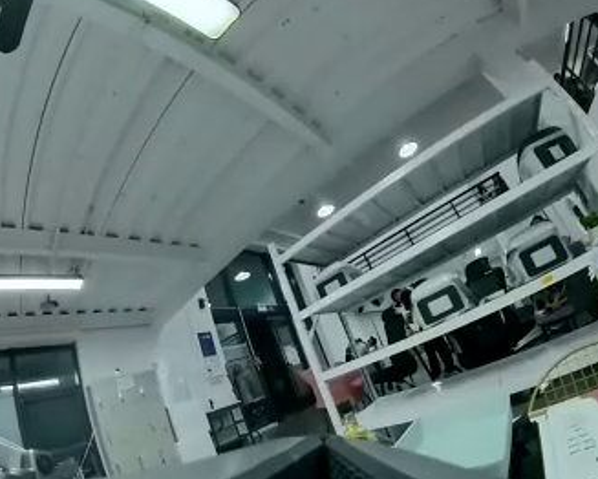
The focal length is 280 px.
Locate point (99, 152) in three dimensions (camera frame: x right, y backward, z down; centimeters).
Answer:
(-145.4, -186.4, -69.3)

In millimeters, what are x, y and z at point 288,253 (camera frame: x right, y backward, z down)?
(-77, -1922, 92)

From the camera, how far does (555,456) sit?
0.165 metres

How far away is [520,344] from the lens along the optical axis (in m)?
1.535

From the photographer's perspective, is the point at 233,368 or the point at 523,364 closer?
the point at 523,364

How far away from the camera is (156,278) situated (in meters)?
3.663

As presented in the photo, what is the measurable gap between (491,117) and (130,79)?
204.1 cm

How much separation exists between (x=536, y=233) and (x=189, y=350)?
5047mm

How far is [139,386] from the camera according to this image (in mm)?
3241

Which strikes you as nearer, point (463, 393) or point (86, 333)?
point (463, 393)

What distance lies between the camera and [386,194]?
1633mm

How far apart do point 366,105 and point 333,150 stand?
1.612ft

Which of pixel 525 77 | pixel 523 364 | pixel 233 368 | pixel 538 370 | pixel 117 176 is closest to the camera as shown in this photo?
pixel 538 370

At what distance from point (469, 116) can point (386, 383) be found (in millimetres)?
3526

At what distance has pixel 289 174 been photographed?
2771 millimetres

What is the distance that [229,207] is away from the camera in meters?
3.007

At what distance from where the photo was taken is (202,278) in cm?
365.7

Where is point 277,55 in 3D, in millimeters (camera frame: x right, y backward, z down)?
(-165, -1801, -1252)

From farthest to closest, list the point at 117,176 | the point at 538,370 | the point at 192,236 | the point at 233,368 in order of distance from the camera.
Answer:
the point at 233,368, the point at 192,236, the point at 117,176, the point at 538,370

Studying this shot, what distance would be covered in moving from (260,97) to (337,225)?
3.216ft

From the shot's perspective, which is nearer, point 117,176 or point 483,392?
point 483,392

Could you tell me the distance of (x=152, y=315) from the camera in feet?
14.345

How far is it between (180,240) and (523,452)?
133.44 inches
